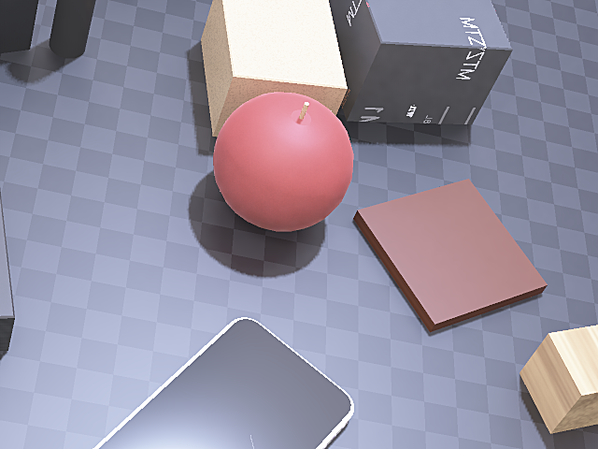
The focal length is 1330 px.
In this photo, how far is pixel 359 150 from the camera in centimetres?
76.3

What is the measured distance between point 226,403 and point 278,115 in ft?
0.483

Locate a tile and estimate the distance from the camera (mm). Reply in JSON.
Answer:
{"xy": [449, 253], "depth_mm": 721}

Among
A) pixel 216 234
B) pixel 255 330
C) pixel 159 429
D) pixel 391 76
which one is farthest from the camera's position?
pixel 391 76

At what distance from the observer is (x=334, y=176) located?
2.196 feet

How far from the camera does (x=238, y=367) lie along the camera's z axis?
63.5 centimetres

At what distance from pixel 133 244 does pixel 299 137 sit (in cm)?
10.0

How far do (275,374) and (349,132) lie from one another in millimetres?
187

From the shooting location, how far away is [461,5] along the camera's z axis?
30.27 inches

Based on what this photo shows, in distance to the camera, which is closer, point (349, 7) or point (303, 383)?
point (303, 383)

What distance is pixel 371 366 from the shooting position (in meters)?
0.668

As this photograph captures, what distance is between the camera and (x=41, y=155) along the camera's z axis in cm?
69.4

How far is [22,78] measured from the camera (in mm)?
725

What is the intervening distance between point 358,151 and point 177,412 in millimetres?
219

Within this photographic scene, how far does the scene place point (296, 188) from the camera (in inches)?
26.00

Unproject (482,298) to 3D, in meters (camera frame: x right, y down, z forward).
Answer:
(0.097, 0.039, 0.707)

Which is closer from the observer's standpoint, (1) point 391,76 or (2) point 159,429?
(2) point 159,429

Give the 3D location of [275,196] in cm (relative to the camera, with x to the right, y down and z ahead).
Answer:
(-1.2, -1.4, 66.2)
